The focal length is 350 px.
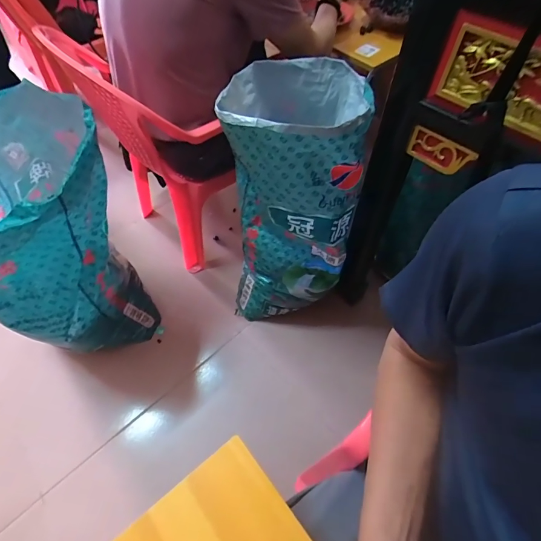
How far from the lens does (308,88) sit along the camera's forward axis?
786 mm

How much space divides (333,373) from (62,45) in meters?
1.10

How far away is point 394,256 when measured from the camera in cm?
96.6

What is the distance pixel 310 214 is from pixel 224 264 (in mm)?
530

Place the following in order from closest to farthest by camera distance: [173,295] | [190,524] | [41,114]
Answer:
[190,524] < [41,114] < [173,295]

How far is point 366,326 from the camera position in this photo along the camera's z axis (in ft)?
3.34

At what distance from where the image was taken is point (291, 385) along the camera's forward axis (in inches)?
40.78

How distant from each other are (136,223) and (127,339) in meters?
0.45

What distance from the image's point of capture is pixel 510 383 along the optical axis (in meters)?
0.23

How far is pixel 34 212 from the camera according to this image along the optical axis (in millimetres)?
528

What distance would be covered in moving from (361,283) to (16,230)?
847 mm

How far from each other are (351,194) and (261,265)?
1.037ft

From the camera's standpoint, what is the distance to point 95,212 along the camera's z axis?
712mm

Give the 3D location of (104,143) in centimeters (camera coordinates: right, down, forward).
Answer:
(-66.3, -50.8, 139.2)

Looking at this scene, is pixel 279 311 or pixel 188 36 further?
pixel 279 311

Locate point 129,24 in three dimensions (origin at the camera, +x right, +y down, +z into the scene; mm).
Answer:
(-273, -475, 672)

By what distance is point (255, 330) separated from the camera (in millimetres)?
1033

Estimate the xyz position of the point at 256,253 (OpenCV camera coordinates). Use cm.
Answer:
(-3.6, -4.2, 88.1)

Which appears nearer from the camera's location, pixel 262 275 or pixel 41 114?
pixel 41 114

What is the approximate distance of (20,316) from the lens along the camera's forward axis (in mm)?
701

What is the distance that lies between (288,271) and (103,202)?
0.45m

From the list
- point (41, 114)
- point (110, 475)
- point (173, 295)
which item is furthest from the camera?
point (173, 295)
